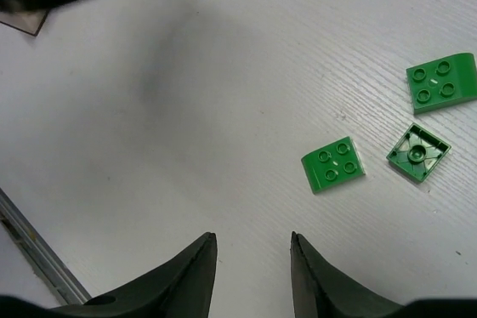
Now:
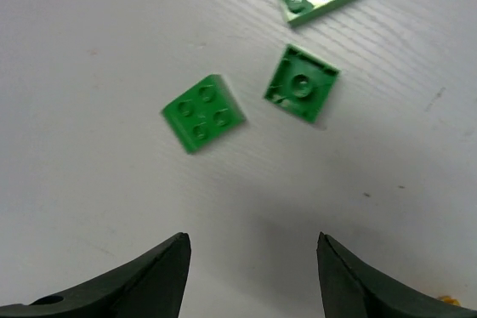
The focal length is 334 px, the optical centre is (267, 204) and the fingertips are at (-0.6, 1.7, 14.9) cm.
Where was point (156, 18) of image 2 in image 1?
[315, 95]
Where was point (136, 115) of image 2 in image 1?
[280, 158]
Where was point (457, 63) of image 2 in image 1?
out of view
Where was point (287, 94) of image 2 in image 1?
[405, 159]
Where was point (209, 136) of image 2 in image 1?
[336, 179]
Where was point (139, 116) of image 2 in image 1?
[282, 160]
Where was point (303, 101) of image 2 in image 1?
[416, 166]
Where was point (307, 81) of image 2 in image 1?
[423, 151]
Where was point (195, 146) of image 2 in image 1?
[320, 187]
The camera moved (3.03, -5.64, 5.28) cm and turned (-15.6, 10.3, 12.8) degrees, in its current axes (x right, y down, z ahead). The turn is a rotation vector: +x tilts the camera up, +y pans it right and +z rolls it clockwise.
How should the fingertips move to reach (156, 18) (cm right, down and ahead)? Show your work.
In image 1: (315, 95)
Lens distortion: small
With the camera's turn undone = (315, 95) rotated by (15.6, -10.3, -12.8) degrees = (217, -20)
Parallax in x = 217 - 156 = 61 px
Pixels from centre = 217 - 267 = -50 px
Depth = (focal length * move right - pixels from centre * move ahead) / parallax = (334 * 3.03 - (-50) * 5.28) / 61 = (1012.02 - (-264)) / 61 = 1276.02 / 61 = 20.9 cm
Right of the camera = (x - centre x) * depth / focal length = (156 - 267) * 20.9 / 334 = -6.9 cm
Down from the camera = (y - centre y) * depth / focal length = (18 - 204) * 20.9 / 334 = -11.6 cm
Offset = (right, down, depth) - fingertips = (-6.9, -11.6, 20.9) - (-0.6, 1.7, 14.9) = (-6.3, -13.3, 6.0) cm
Between the fingers? no
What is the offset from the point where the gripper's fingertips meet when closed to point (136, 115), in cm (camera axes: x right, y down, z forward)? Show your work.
In image 1: (280, 158)
Lens distortion: small
With the camera's turn undone = (280, 158) rotated by (15.6, -10.3, -12.8) degrees = (196, 64)
Parallax in x = 196 - 136 = 60 px
Pixels from centre = 196 - 267 = -71 px
Depth = (focal length * move right - pixels from centre * move ahead) / parallax = (334 * 3.03 - (-71) * 5.28) / 60 = (1012.02 - (-374.88)) / 60 = 1386.9 / 60 = 23.1 cm
Right of the camera = (x - centre x) * depth / focal length = (136 - 267) * 23.1 / 334 = -9.1 cm
Down from the camera = (y - centre y) * depth / focal length = (115 - 204) * 23.1 / 334 = -6.2 cm
Offset = (right, down, depth) - fingertips = (-9.1, -6.2, 23.1) - (-0.6, 1.7, 14.9) = (-8.5, -7.9, 8.2) cm
Between the fingers? no
